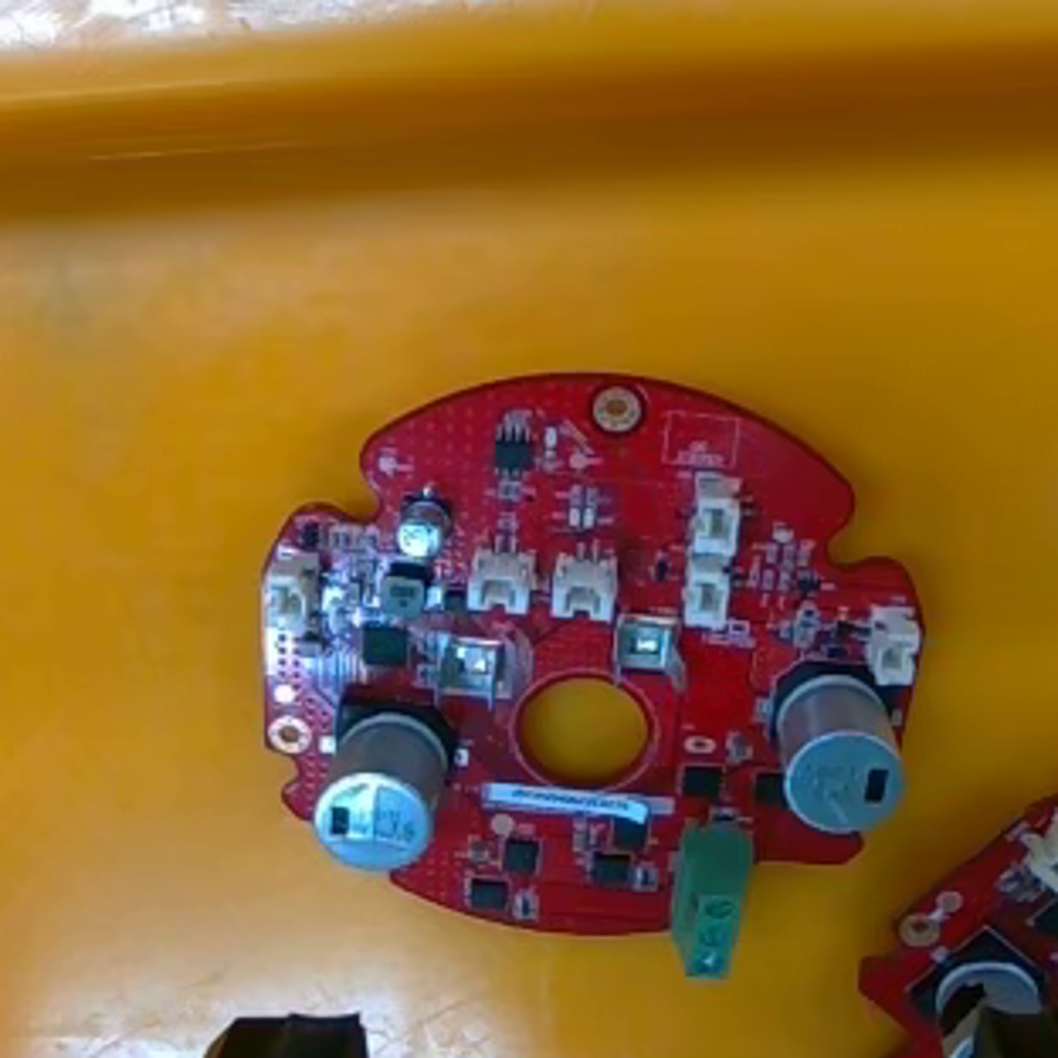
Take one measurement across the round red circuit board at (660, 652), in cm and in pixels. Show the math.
Actual span ≈ 9.2 cm
Opposite edges: (266, 652), (917, 652)
Apparent span = 917 − 266 = 651 px
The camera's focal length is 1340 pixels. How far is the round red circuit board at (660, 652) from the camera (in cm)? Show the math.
Distance from the camera = focal length × actual span ÷ apparent span = 1340 × 9.2 ÷ 651 = 18.9 cm
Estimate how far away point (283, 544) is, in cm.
18.3
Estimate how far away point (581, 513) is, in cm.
18.1
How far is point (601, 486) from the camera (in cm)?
18.1
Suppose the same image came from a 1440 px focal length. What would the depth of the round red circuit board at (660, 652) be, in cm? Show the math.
Distance from the camera = focal length × actual span ÷ apparent span = 1440 × 9.2 ÷ 651 = 20.4 cm
